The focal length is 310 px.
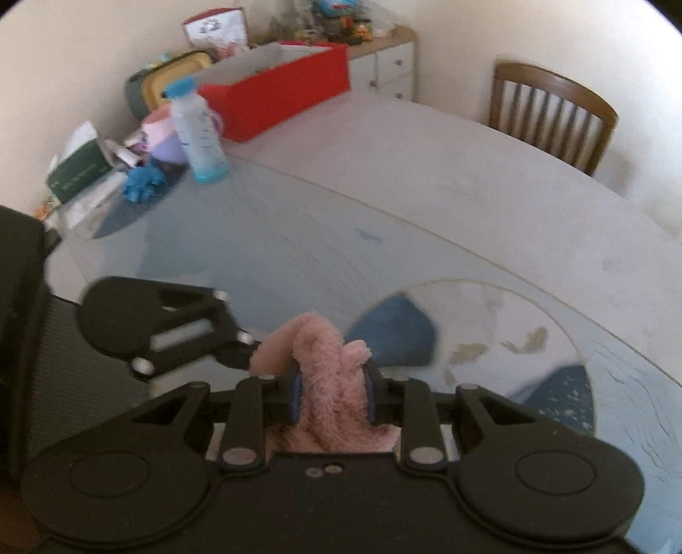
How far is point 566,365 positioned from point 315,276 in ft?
0.84

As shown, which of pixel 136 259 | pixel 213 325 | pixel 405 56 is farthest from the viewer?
pixel 405 56

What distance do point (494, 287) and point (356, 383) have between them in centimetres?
22.2

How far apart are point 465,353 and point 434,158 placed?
11.49 inches

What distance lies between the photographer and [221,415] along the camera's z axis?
3.41 inches

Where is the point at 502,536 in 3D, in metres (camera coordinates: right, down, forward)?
(0.025, 0.036, 0.032)

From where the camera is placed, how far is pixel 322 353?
13.1cm

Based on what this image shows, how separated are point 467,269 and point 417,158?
0.20 meters

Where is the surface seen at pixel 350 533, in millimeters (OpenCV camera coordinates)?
(3, 35, 37)

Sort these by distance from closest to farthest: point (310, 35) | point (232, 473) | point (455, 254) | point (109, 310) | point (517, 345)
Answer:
point (232, 473)
point (109, 310)
point (517, 345)
point (455, 254)
point (310, 35)

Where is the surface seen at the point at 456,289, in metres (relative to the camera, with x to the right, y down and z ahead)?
(0.117, -0.004, 0.285)

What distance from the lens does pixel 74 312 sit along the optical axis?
112mm

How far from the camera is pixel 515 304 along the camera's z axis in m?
0.27

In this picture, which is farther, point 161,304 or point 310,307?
point 310,307

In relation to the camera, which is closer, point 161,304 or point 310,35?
point 161,304

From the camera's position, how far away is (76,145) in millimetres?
459

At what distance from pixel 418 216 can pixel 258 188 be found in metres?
0.21

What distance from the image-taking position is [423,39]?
2.825 ft

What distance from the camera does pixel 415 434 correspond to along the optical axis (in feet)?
0.22

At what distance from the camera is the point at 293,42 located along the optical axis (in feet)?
1.88

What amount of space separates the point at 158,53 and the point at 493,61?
1.05 m

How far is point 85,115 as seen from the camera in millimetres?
506
